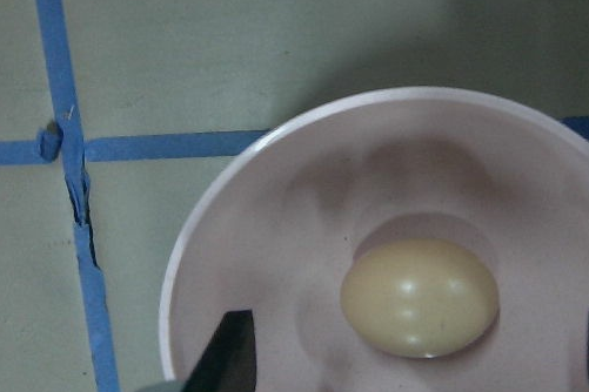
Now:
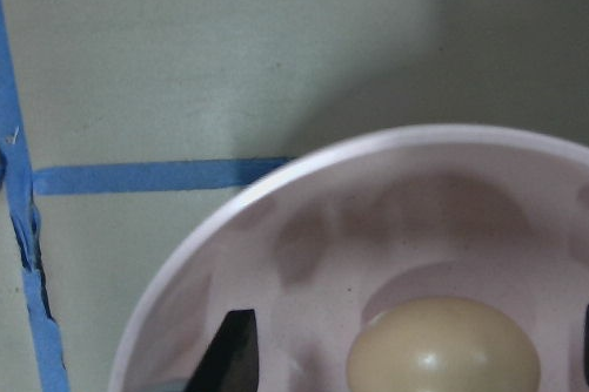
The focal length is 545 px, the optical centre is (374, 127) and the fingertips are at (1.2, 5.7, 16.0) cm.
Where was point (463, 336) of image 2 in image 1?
[436, 268]
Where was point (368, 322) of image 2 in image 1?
[358, 258]
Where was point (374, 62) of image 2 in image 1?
[364, 50]
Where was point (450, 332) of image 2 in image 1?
[426, 265]
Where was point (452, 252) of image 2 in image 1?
[429, 205]
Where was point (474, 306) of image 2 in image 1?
[447, 245]
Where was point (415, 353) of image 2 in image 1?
[397, 281]
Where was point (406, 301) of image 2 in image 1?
[390, 241]
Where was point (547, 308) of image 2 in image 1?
[508, 253]
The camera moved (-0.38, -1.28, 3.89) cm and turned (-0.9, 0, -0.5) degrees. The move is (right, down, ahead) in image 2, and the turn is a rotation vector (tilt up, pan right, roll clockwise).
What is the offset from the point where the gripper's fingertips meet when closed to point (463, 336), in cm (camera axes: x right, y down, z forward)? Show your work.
In image 1: (436, 268)
Lens distortion: small
Corrected for the turn = (436, 268) rotated by (0.9, 0, 0.5) degrees = (435, 259)
Parallax in y = 259 − 336 = -77 px
Pixels from centre = 259 − 127 = 132 px
Depth = (focal length × move down − pixels from centre × move ahead) ÷ parallax = (545 × (-1.28) − 132 × 3.89) ÷ (-77) = (-697.6 − 513.48) ÷ (-77) = -1211.08 ÷ (-77) = 15.7 cm
Right of the camera = (x − centre x) × depth ÷ focal length = (463 − 374) × 15.7 ÷ 545 = 2.6 cm
Down from the camera = (y − centre y) × depth ÷ focal length = (336 − 127) × 15.7 ÷ 545 = 6.0 cm
Offset = (right, down, depth) − fingertips = (2.6, 6.0, 15.7) − (1.2, 5.7, 16.0) = (1.4, 0.3, -0.3) cm
Between the fingers? yes
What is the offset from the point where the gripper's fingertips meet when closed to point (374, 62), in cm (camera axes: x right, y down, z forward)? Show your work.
In image 1: (364, 50)
Lens distortion: small
Corrected for the turn = (364, 50) rotated by (0.9, 0, 0.5) degrees = (365, 41)
Parallax in y = 41 − 62 = -21 px
Pixels from centre = 41 − 127 = -86 px
Depth = (focal length × move down − pixels from centre × move ahead) ÷ parallax = (545 × (-1.28) − (-86) × 3.89) ÷ (-21) = (-697.6 − (-334.54)) ÷ (-21) = -363.06 ÷ (-21) = 17.3 cm
Right of the camera = (x − centre x) × depth ÷ focal length = (374 − 374) × 17.3 ÷ 545 = 0.0 cm
Down from the camera = (y − centre y) × depth ÷ focal length = (62 − 127) × 17.3 ÷ 545 = -2.1 cm
Offset = (right, down, depth) − fingertips = (0.0, -2.1, 17.3) − (1.2, 5.7, 16.0) = (-1.2, -7.8, 1.3) cm
Between the fingers? no
